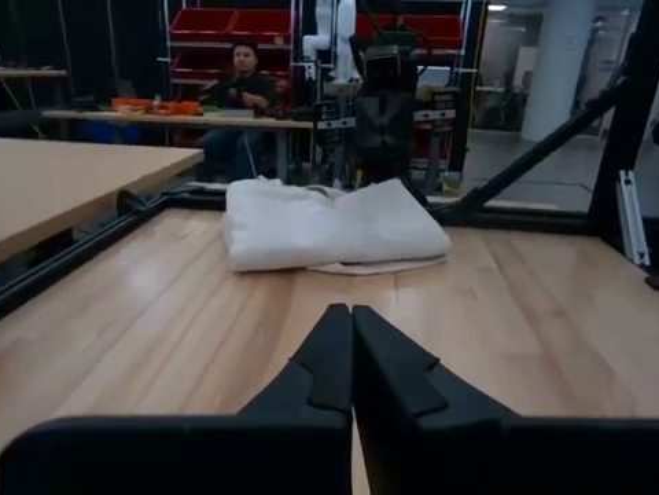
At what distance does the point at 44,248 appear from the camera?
62.2cm

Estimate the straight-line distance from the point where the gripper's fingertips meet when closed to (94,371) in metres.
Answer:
0.345

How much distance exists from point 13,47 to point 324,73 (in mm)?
2613

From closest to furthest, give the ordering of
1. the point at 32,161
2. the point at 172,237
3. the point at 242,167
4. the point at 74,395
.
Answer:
the point at 74,395, the point at 172,237, the point at 32,161, the point at 242,167

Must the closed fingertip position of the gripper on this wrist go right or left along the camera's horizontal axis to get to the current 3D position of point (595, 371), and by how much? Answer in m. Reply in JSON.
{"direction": "right", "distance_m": 0.232}

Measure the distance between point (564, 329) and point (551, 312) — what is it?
0.110 feet

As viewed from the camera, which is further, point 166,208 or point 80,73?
point 80,73

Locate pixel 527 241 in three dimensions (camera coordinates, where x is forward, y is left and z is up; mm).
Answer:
(723, -319, 10)

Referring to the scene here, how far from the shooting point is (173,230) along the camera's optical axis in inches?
27.87

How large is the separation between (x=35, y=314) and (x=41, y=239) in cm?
18.7

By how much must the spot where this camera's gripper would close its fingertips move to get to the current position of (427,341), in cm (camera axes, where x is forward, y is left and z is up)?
(32.8, -8.9, -7.2)

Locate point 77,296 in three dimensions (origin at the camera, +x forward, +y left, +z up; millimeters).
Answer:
(493, 286, -55)

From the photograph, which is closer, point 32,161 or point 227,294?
point 227,294

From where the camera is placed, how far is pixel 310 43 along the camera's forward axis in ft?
9.677

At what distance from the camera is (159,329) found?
0.437 metres

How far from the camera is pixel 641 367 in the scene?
1.349 ft

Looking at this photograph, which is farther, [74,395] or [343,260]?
[343,260]

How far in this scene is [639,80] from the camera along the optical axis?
2.208ft

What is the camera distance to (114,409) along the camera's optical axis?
0.330m

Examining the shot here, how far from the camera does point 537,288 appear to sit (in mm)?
563

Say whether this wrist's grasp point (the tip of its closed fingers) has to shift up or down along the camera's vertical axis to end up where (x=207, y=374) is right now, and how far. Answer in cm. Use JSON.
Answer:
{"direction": "down", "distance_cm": 8.9}

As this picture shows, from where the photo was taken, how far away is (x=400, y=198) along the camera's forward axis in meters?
0.652

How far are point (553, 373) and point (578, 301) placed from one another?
6.67 inches

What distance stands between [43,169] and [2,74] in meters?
3.103

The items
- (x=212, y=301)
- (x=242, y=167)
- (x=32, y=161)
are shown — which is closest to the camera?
(x=212, y=301)

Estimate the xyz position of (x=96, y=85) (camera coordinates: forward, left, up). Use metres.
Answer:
(3.599, 1.922, 1.331)

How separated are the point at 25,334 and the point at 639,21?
2.897 feet
